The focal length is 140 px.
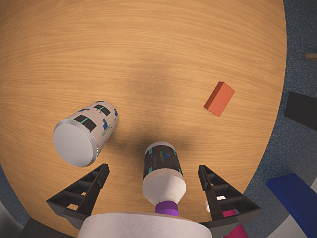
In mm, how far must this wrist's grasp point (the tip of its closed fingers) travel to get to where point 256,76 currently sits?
287

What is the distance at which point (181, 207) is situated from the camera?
349mm

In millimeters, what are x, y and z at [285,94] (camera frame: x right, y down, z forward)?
(1319, -249, 993)

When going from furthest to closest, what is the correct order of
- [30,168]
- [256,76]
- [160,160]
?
[30,168], [256,76], [160,160]

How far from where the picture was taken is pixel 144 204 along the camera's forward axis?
13.23 inches

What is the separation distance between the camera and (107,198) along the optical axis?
1.071 feet

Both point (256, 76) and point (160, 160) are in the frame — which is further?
point (256, 76)

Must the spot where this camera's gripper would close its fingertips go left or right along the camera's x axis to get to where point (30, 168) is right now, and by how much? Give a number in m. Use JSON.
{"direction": "left", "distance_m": 0.418}

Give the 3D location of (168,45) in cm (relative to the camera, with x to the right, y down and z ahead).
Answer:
(1.8, -13.2, 22.1)

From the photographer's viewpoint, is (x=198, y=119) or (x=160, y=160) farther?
(x=198, y=119)

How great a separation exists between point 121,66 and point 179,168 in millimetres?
200

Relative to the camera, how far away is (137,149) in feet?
0.920

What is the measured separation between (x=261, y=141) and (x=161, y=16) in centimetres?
37.3

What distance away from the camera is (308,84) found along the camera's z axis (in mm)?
962

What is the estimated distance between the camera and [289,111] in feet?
3.238

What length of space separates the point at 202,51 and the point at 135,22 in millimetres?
135

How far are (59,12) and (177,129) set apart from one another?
1.208ft

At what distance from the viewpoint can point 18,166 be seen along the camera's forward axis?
29.3 centimetres

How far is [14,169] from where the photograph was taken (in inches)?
11.75

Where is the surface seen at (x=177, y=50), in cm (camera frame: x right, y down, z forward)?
(3.4, -12.2, 22.5)

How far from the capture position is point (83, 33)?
0.204 meters

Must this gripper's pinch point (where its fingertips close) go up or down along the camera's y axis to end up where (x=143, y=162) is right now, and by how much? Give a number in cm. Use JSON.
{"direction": "down", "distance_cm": 4.4}

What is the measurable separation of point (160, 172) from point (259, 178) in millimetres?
1813

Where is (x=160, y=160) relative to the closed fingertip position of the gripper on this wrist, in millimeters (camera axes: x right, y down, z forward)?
(8, 15, 81)

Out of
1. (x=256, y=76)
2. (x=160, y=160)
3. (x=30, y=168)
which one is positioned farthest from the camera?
(x=30, y=168)

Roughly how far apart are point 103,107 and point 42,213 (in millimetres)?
667
